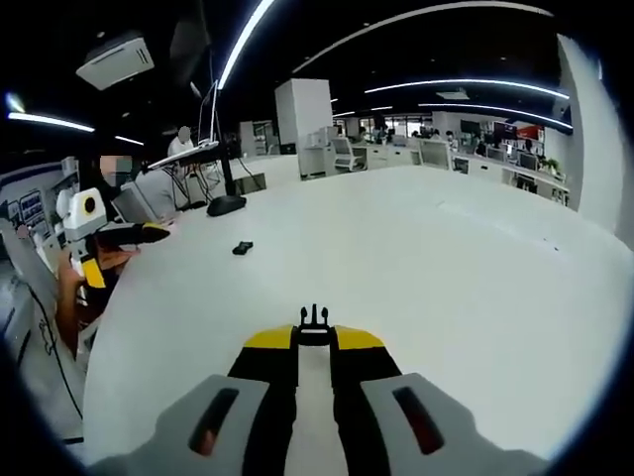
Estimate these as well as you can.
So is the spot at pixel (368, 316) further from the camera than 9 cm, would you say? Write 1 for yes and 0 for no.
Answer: 1
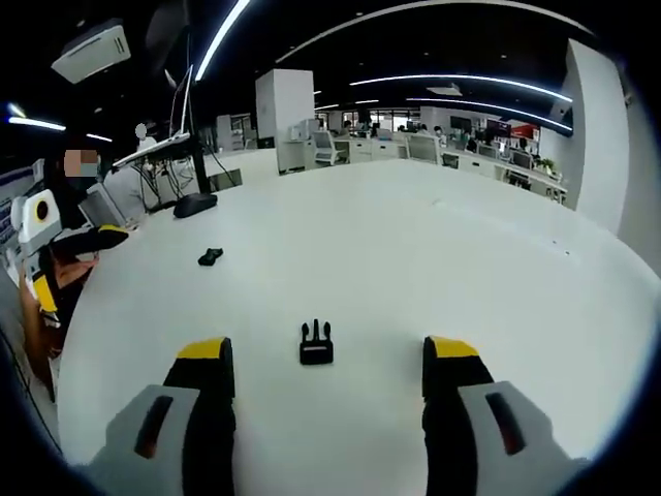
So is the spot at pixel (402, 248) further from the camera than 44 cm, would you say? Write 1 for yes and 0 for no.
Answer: 0
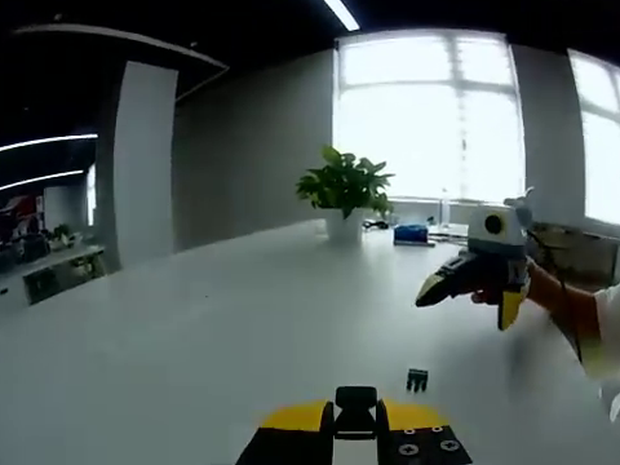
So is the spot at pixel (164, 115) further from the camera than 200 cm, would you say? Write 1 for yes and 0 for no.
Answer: 1
